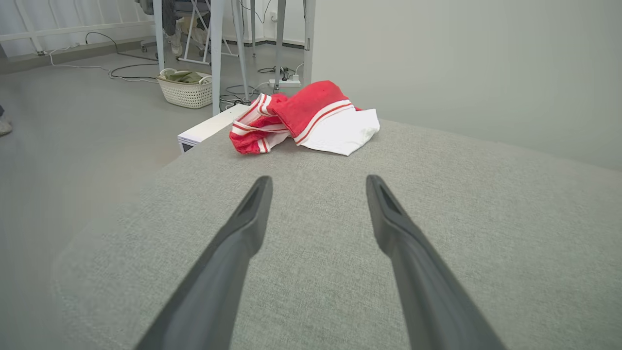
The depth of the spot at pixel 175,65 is 2.107 metres.
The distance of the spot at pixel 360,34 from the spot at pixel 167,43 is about 2.506 metres.
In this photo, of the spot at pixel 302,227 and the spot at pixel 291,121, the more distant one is the spot at pixel 291,121.
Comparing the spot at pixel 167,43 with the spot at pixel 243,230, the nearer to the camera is the spot at pixel 243,230.
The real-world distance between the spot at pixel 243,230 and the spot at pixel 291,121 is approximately 0.263 metres.
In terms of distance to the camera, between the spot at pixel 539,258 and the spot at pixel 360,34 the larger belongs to the spot at pixel 360,34.
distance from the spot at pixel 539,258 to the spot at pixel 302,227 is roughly 0.237 metres
